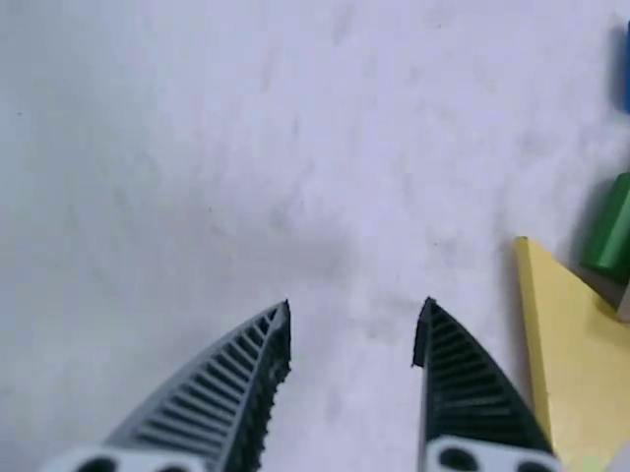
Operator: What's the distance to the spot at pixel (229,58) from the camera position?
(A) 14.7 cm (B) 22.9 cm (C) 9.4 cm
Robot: A
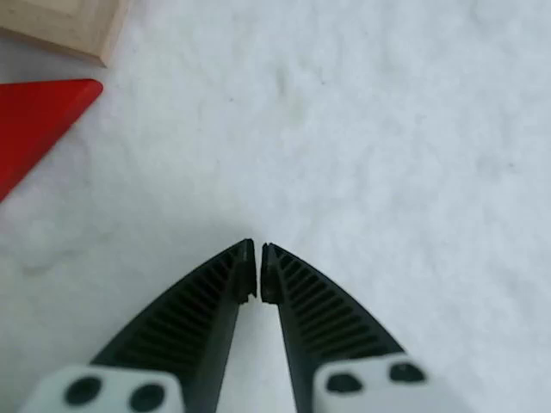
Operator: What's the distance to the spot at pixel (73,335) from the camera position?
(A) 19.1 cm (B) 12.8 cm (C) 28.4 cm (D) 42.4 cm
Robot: B
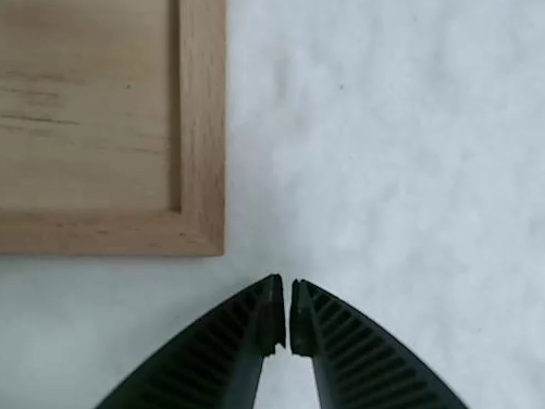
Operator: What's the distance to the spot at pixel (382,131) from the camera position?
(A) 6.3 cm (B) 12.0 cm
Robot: B
